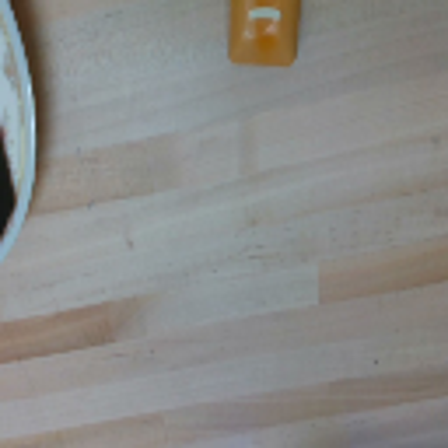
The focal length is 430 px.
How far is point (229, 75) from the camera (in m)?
0.311
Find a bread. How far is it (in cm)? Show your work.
Pixel: (264, 29)
Opposite edges: (229, 33), (295, 33)
Size in the image = 295 − 229 = 66 px
Physical size ≈ 4.4 cm
Depth = focal length × physical size ÷ size in the image = 430 × 4.4 ÷ 66 = 28.7 cm
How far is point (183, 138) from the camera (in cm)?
32.7
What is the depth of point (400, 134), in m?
0.327
